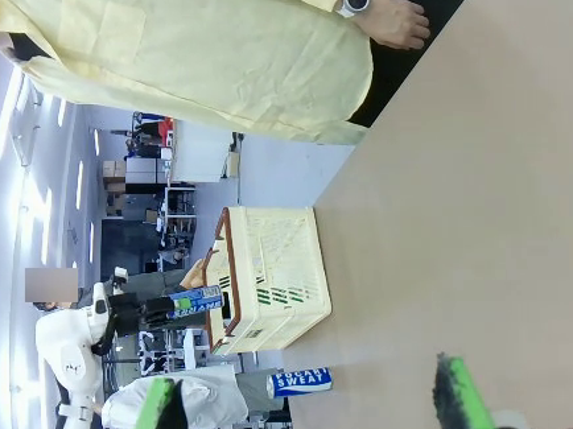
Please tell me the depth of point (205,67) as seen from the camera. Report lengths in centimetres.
About 76.0 cm.
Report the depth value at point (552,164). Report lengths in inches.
The camera is 20.5 in from point (552,164).
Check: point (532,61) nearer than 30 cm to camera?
nope
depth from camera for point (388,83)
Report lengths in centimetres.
About 86.8 cm from the camera.
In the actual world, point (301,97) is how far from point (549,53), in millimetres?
Best guess: 438 mm.
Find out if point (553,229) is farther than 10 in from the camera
yep
